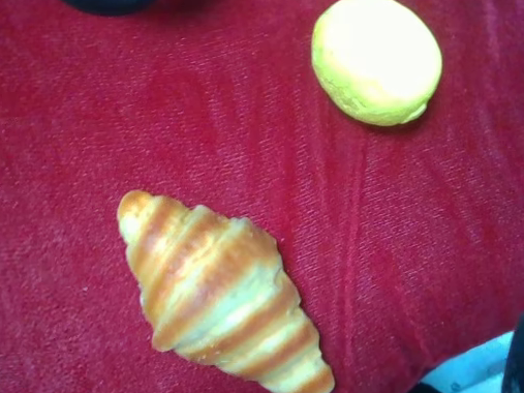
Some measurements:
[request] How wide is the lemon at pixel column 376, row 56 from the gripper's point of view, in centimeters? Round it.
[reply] Maybe 8 cm.
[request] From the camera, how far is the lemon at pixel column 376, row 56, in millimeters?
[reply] It's 357 mm away.
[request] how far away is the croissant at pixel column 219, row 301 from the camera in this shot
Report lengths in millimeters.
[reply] Maybe 321 mm.
